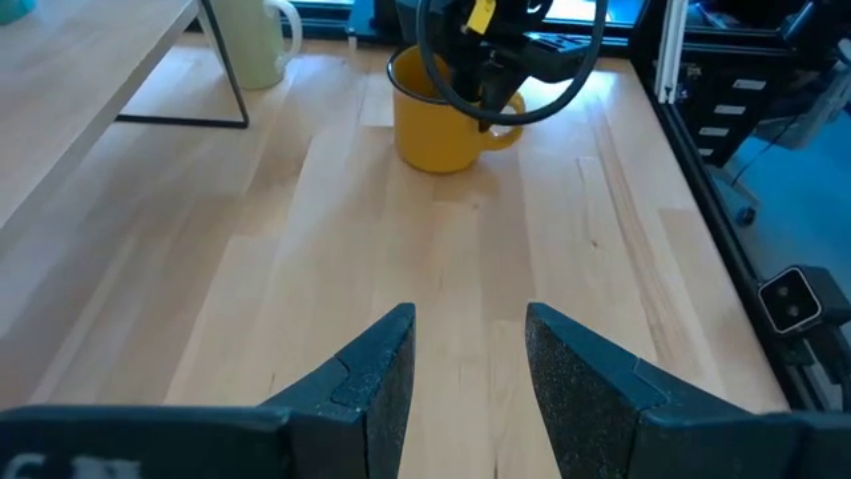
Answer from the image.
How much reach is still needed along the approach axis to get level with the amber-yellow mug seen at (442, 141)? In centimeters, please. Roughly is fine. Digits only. 35
